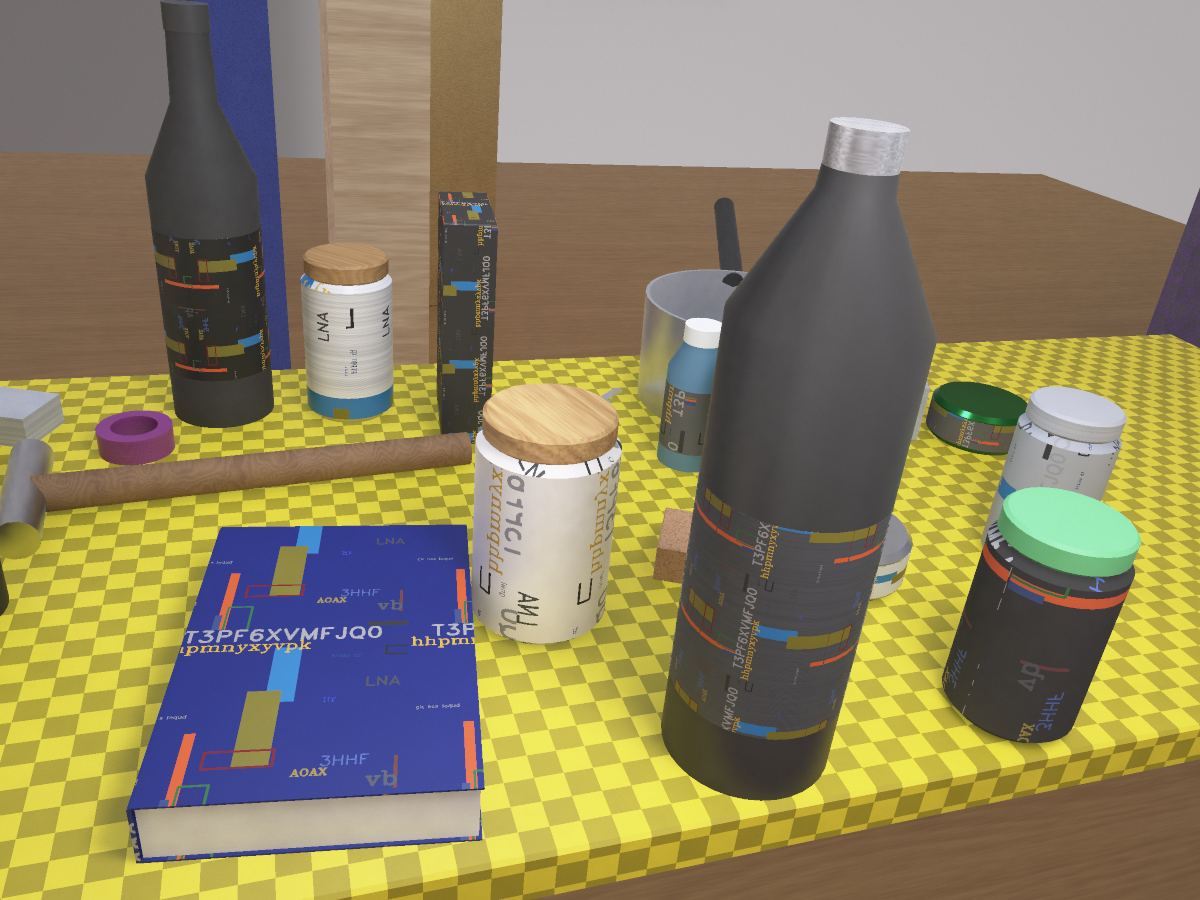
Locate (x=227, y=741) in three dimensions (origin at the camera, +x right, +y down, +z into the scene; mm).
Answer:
(-167, 131, 441)

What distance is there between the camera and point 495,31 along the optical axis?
2815 mm

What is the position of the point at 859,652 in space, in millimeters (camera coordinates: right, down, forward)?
(155, 121, 590)

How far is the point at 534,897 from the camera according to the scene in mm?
453

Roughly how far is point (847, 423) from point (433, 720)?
236 mm

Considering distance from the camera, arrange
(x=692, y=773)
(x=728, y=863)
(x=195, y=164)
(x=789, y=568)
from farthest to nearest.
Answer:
(x=728, y=863)
(x=195, y=164)
(x=692, y=773)
(x=789, y=568)

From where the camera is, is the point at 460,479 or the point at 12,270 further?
the point at 12,270

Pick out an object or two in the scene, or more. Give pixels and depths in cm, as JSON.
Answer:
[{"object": "can", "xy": [975, 416], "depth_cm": 83.1}]

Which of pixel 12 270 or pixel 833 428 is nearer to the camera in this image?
pixel 833 428

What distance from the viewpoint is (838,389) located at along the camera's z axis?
0.38 meters

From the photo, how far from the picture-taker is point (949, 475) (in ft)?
2.64

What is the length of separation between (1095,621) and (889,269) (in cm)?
23.4

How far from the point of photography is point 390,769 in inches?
17.13

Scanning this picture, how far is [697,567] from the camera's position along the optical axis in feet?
1.48

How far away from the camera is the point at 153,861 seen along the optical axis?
1.380 feet

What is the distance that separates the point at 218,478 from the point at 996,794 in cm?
52.0

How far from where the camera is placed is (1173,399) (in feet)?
3.26

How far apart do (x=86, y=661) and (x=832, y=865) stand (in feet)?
3.65
